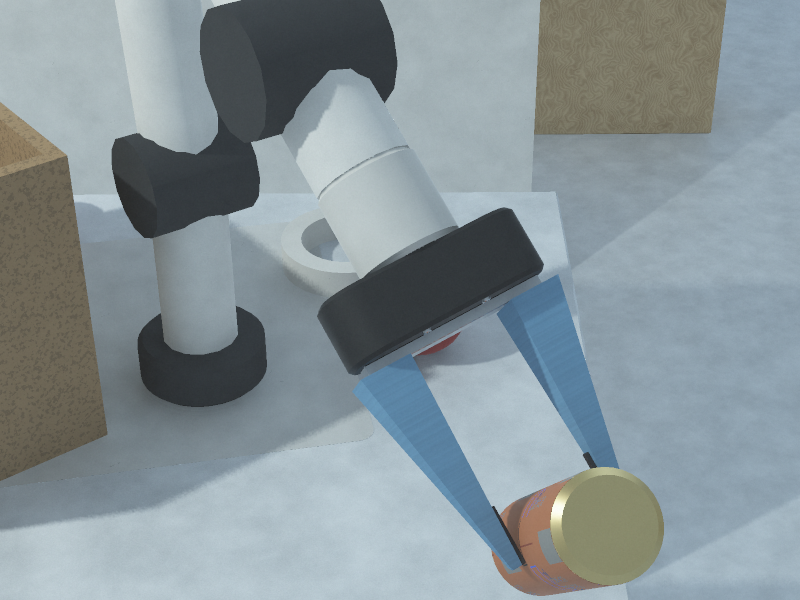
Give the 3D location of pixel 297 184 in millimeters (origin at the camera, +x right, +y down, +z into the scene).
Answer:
(-118, -133, 1729)

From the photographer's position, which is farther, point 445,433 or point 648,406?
point 648,406

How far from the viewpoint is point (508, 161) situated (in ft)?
5.618

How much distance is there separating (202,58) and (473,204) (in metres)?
0.566

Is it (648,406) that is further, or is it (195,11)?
(648,406)

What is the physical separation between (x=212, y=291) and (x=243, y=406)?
90 mm

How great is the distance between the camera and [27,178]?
0.921 metres

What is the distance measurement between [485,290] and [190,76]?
1.069 feet

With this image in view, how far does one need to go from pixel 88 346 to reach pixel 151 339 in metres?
0.086

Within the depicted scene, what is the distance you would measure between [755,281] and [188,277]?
2.084 metres

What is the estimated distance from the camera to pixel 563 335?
2.455 feet

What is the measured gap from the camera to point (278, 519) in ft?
3.209

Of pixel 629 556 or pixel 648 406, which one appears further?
pixel 648 406

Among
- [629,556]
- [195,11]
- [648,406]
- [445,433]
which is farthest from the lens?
[648,406]

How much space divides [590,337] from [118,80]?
1.347 meters

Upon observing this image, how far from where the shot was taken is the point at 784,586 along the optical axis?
7.353ft

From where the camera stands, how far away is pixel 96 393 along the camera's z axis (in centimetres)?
103.0

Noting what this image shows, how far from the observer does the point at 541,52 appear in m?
3.357

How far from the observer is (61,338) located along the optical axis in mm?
991

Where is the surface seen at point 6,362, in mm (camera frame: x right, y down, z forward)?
(-254, 40, 972)

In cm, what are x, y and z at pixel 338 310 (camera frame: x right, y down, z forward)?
(-3.0, 0.5, 72.7)

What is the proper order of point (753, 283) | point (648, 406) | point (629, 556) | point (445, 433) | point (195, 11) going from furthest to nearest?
point (753, 283) > point (648, 406) > point (195, 11) > point (445, 433) > point (629, 556)

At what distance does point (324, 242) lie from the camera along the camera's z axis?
4.158 ft
